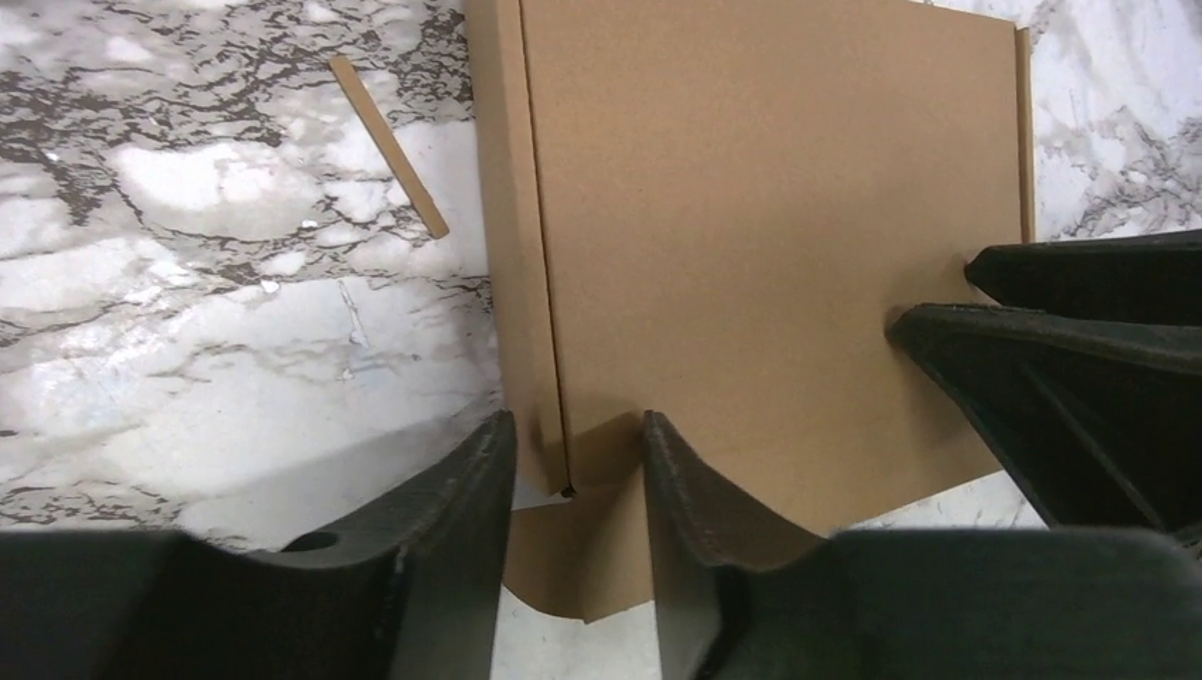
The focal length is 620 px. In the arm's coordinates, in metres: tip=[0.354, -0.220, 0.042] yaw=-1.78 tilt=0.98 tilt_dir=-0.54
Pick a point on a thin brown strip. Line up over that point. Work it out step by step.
Thin brown strip: at (339, 64)
Where the gripper would land: (576, 424)
Gap right in the picture ~ -0.054 m
Gap up in the picture ~ 0.089 m
Picture right, in the arm's axes = (cos(yaw), sin(yaw)) = (cos(-1.78), sin(-1.78)) = (-0.208, -0.978)
Picture up, in the arm's axes = (-sin(yaw), cos(yaw)) = (0.978, -0.208)
Move = gap right * picture right + gap up * picture up = -0.054 * (-0.208, -0.978) + 0.089 * (0.978, -0.208) = (0.098, 0.034) m
Goal = tip + move = (0.354, -0.220) + (0.098, 0.034) = (0.452, -0.186) m
Length of the move = sqrt(0.098**2 + 0.034**2) = 0.104 m
Lined up before the move (within 0.02 m)? 0.104 >= 0.02, so no
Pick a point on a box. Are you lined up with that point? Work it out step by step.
Box: at (757, 155)
Where the gripper would land: (576, 424)
Gap right in the picture ~ 0.051 m
Gap up in the picture ~ 0.072 m
Picture right, in the arm's axes = (cos(yaw), sin(yaw)) = (cos(-1.78), sin(-1.78)) = (-0.208, -0.978)
Picture up, in the arm's axes = (-sin(yaw), cos(yaw)) = (0.978, -0.208)
Move = gap right * picture right + gap up * picture up = 0.051 * (-0.208, -0.978) + 0.072 * (0.978, -0.208) = (0.060, -0.065) m
Goal = tip + move = (0.354, -0.220) + (0.060, -0.065) = (0.414, -0.285) m
Length of the move = sqrt(0.060**2 + (-0.065)**2) = 0.088 m
Lined up (within 0.02 m)? 0.088 >= 0.02, so no
